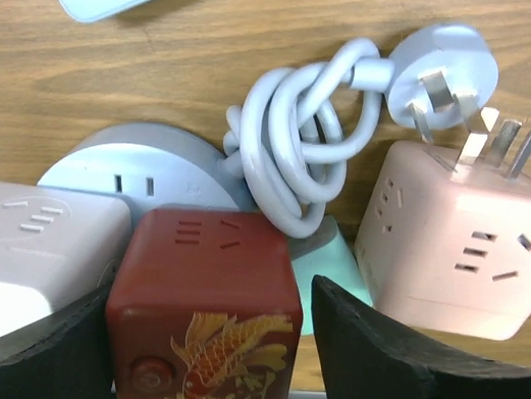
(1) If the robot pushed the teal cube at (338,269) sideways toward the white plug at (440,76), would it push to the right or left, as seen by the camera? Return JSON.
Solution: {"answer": "right"}
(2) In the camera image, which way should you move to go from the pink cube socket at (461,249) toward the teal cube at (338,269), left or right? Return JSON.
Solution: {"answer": "left"}
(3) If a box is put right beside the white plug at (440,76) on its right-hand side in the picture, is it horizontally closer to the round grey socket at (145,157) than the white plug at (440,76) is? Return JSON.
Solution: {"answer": "no"}
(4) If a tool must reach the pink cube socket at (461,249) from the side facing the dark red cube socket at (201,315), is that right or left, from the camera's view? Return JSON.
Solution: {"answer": "left"}
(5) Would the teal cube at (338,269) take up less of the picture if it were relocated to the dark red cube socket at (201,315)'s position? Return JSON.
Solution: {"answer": "no"}
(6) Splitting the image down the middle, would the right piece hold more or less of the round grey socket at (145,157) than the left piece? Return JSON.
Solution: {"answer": "less"}
